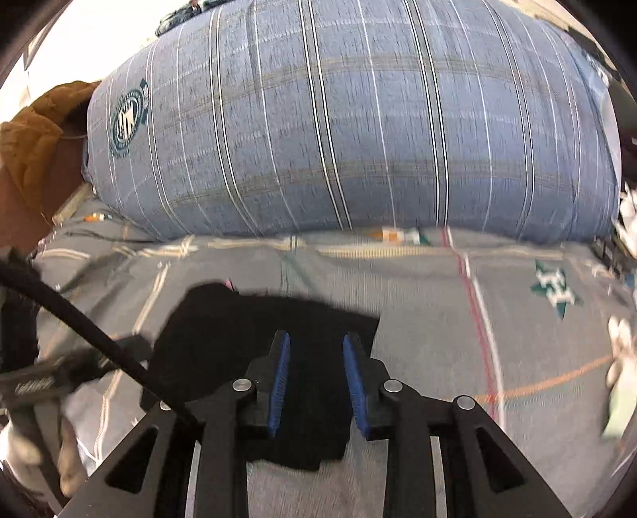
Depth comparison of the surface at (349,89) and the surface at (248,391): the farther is the surface at (349,89).
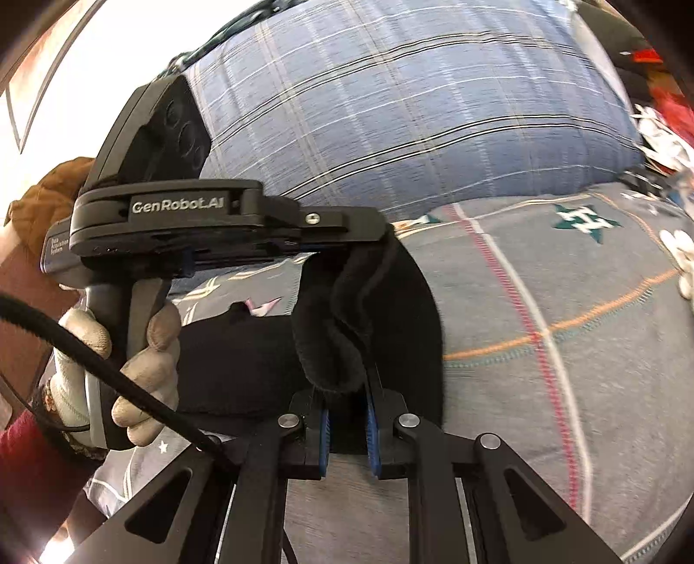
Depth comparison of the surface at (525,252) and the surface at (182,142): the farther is the surface at (525,252).
